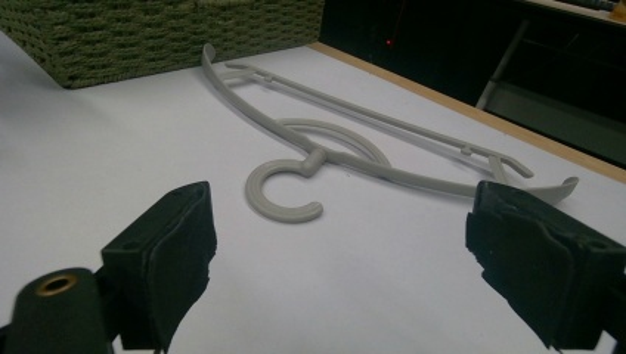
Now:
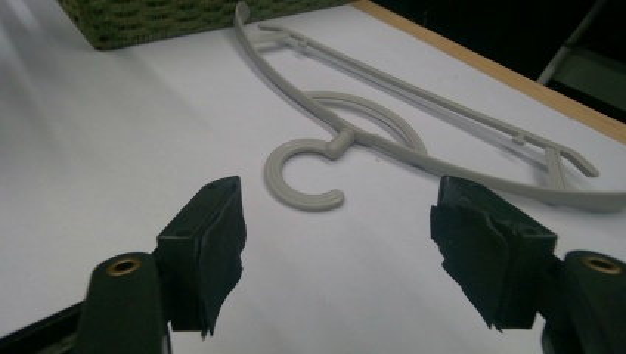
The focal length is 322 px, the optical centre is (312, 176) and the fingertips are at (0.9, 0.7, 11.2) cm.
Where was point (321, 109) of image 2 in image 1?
[293, 133]
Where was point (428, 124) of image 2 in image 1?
[389, 143]
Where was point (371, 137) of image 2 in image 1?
[340, 156]
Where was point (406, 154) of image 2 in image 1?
[374, 167]
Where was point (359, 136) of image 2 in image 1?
[330, 155]
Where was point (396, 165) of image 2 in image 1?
[365, 179]
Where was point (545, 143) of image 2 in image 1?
[488, 153]
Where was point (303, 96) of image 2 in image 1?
[274, 123]
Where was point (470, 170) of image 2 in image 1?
[431, 178]
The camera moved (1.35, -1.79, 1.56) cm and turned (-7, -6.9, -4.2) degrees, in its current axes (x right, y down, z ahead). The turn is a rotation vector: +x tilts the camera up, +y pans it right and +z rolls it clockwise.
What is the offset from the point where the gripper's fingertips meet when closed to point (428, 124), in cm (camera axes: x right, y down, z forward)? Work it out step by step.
Match in image 1: (389, 143)
Lens distortion: small
With the camera's turn undone = (389, 143) rotated by (7, 6.9, 4.2) degrees = (437, 108)
Shift in y = 108 - 124 = -16 px
Pixels from centre = 108 - 176 = -68 px
Depth = (focal length · move down - pixels from centre · move ahead) / shift = (322 · (-1.79) - (-68) · 1.56) / (-16) = (-576.38 - (-106.08)) / (-16) = -470.3 / (-16) = 29.4 cm
Right of the camera = (x - centre x) · depth / focal length = (428 - 312) · 29.4 / 322 = 10.6 cm
Down from the camera = (y - centre y) · depth / focal length = (124 - 176) · 29.4 / 322 = -4.7 cm
Offset = (right, down, depth) - fingertips = (10.6, -4.7, 29.4) - (0.9, 0.7, 11.2) = (9.7, -5.4, 18.2) cm
Between the fingers? no
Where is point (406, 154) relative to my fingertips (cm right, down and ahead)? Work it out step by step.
Match in image 1: (374, 167)
Lens distortion: small
With the camera's turn undone = (374, 167) rotated by (7, 6.9, 4.2) degrees = (418, 133)
Shift in y = 133 - 154 = -21 px
Pixels from centre = 133 - 176 = -43 px
Depth = (focal length · move down - pixels from centre · move ahead) / shift = (322 · (-1.79) - (-43) · 1.56) / (-21) = (-576.38 - (-67.08)) / (-21) = -509.3 / (-21) = 24.3 cm
Right of the camera = (x - centre x) · depth / focal length = (406 - 312) · 24.3 / 322 = 7.1 cm
Down from the camera = (y - centre y) · depth / focal length = (154 - 176) · 24.3 / 322 = -1.7 cm
Offset = (right, down, depth) - fingertips = (7.1, -1.7, 24.3) - (0.9, 0.7, 11.2) = (6.2, -2.4, 13.1) cm
Between the fingers? no
